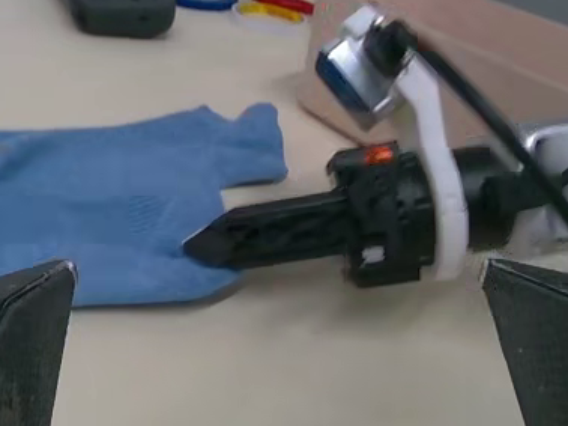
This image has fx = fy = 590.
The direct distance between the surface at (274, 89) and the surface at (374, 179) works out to 28.3 cm.
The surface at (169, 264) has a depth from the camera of 27.6 cm.
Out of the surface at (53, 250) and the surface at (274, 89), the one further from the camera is the surface at (274, 89).
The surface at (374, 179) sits 24.3 cm from the camera.
